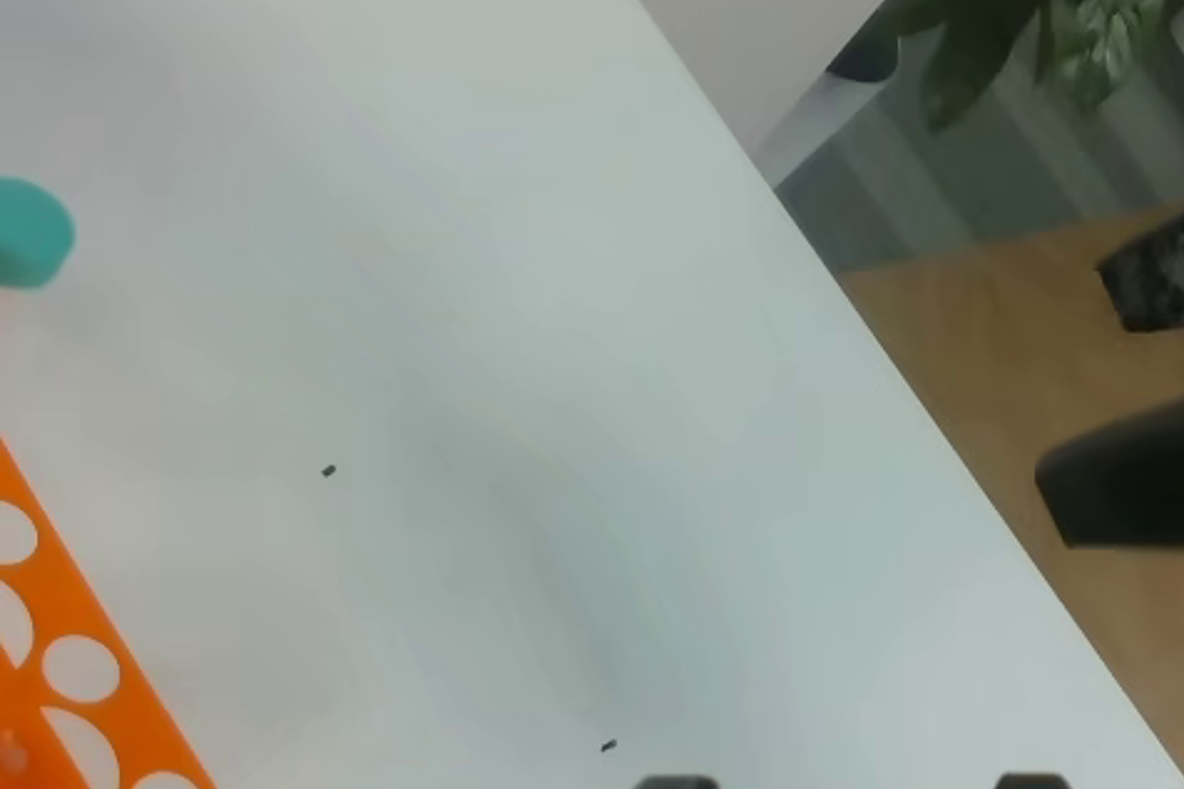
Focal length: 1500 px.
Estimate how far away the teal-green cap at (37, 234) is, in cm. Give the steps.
Real size ≈ 2.0 cm
Opposite edges: (37, 187), (37, 284)
Size in the image = 284 - 187 = 97 px
Distance from the camera = focal length * real size / size in the image = 1500 * 2.0 / 97 = 30.9 cm
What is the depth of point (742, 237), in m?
0.55
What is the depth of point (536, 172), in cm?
48.4
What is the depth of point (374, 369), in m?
0.40
